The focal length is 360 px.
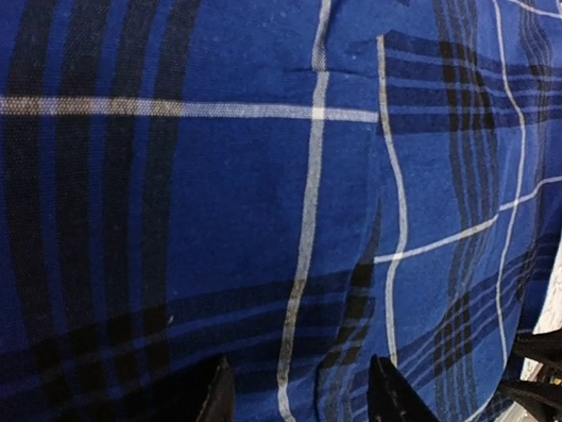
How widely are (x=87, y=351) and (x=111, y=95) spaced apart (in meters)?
0.05

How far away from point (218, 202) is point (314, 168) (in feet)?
0.08

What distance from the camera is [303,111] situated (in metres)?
0.08

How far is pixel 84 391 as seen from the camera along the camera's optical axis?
68 millimetres

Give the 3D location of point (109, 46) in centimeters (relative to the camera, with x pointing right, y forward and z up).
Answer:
(-3.3, 5.8, 3.0)

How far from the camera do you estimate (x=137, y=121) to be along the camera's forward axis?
65 mm

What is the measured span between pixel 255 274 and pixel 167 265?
2.1 cm

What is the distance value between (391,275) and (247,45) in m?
0.09

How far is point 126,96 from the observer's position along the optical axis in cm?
6.3

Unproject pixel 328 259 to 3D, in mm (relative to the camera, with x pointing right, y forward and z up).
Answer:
(13, 96, -13)

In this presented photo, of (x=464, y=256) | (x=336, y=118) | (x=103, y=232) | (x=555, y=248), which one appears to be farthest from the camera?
(x=555, y=248)

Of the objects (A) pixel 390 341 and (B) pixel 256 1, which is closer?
(B) pixel 256 1

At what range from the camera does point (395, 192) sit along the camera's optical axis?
11.6 cm

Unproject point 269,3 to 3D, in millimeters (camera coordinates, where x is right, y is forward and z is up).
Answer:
(-3, 70, 45)

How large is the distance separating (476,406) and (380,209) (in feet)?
0.56

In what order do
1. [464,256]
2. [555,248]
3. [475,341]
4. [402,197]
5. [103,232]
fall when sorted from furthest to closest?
1. [555,248]
2. [475,341]
3. [464,256]
4. [402,197]
5. [103,232]

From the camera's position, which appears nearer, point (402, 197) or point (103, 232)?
point (103, 232)

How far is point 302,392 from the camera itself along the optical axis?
0.340ft

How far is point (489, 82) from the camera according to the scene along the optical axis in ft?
0.49

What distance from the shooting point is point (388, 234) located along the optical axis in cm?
11.5

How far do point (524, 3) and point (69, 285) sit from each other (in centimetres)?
27.8

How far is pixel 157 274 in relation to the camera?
2.95 inches

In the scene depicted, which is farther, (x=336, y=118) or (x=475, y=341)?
(x=475, y=341)
